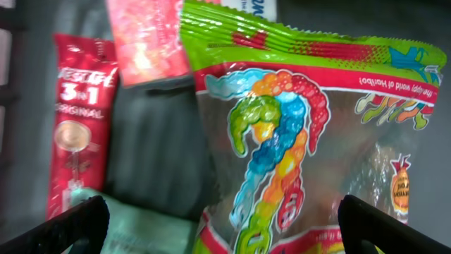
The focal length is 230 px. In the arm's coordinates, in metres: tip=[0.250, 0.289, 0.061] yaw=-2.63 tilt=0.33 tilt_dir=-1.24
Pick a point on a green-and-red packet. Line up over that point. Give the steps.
Green-and-red packet: at (317, 99)
Going straight down, the gripper lands at: (223, 208)
Gap right in the image ~ 0.035 m
Gap up in the image ~ 0.046 m
Image right, in the arm's axes = (cos(yaw), sin(yaw)) = (cos(-2.63), sin(-2.63)) = (-0.872, -0.490)
Image up, in the arm's axes = (-sin(yaw), cos(yaw)) = (0.490, -0.872)
Move = gap right * image right + gap up * image up = 0.035 * (-0.872, -0.490) + 0.046 * (0.490, -0.872) = (-0.008, -0.057) m
Goal = tip + move = (0.250, 0.289) + (-0.008, -0.057) = (0.242, 0.232) m
Distance to move = sqrt((-0.008)**2 + (-0.057)**2) = 0.058 m
Lined up to begin with (within 0.02 m)? 0.058 >= 0.02, so no
